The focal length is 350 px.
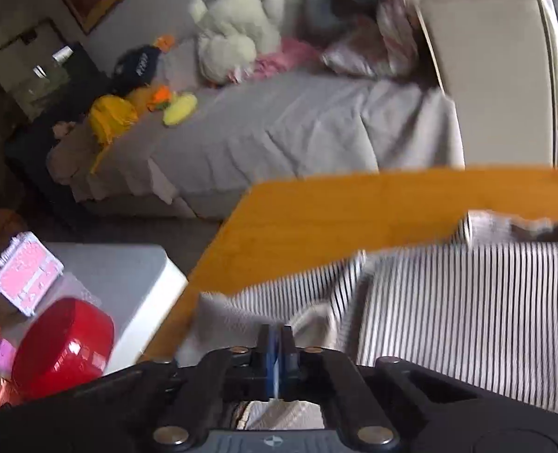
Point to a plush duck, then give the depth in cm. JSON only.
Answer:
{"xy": [236, 16], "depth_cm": 118.8}

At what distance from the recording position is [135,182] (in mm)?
1462

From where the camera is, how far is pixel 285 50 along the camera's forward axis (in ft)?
3.859

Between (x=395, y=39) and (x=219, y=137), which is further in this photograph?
(x=219, y=137)

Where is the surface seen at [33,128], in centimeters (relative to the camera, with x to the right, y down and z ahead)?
(-171.3, -73.2, 193.1)

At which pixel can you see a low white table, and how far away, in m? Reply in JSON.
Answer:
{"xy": [120, 281], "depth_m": 0.697}

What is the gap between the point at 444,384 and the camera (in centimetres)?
7.1

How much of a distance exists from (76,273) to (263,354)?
93.9 centimetres

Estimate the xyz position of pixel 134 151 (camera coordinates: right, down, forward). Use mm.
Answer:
(-627, -336, 1400)

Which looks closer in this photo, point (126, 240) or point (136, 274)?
point (136, 274)

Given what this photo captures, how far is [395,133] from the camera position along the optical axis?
0.697 meters

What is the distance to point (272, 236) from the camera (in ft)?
1.220

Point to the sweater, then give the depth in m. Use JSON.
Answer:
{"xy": [501, 308], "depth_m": 0.168}

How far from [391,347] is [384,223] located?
0.146 metres

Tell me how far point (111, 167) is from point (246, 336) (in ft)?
5.095

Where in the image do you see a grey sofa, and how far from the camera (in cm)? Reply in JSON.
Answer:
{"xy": [292, 131], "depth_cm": 84.8}

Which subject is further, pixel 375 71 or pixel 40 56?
pixel 40 56

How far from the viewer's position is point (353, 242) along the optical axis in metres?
0.311

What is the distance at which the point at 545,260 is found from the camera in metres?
0.163

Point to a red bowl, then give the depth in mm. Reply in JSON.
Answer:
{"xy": [63, 350], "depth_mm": 471}

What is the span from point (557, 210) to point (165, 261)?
2.137ft

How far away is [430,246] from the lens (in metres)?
0.212
